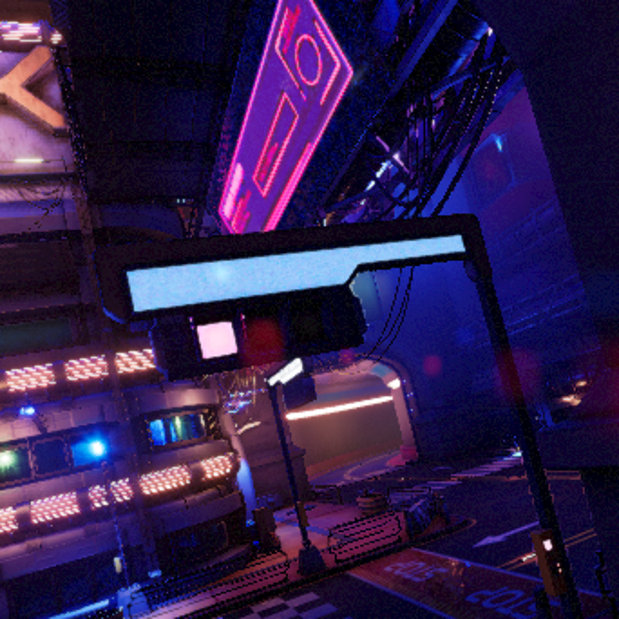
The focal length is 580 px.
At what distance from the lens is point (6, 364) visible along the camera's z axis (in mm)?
22645

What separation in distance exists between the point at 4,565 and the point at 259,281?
1885cm

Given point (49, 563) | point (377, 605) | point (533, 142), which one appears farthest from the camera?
point (533, 142)

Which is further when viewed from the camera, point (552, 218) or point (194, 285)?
point (552, 218)

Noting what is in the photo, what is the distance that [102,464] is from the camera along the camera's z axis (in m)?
21.5

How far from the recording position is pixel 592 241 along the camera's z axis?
20.9 ft

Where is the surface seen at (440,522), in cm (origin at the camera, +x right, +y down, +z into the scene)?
(537, 866, 2228)

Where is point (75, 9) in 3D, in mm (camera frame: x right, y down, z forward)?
(-5362, -6957, 15228)

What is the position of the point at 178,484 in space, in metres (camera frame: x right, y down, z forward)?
(-4.88, 6.78, 22.48)

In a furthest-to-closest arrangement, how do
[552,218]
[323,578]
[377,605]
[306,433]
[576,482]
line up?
[306,433]
[552,218]
[576,482]
[323,578]
[377,605]

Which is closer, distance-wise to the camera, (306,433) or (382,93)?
(382,93)

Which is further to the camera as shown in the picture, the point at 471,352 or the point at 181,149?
the point at 471,352

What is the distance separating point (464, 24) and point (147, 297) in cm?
755

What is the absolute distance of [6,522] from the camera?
20.5 metres

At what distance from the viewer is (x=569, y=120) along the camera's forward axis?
6.51 metres

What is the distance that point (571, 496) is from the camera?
69.9 ft

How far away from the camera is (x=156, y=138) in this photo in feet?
69.7

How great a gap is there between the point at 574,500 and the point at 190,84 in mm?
19578

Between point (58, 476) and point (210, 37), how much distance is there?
623 inches

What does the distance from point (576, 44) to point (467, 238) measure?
298 cm

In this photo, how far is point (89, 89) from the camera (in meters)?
18.1

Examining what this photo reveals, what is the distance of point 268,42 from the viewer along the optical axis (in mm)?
14841

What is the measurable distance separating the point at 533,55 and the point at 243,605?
17702 millimetres
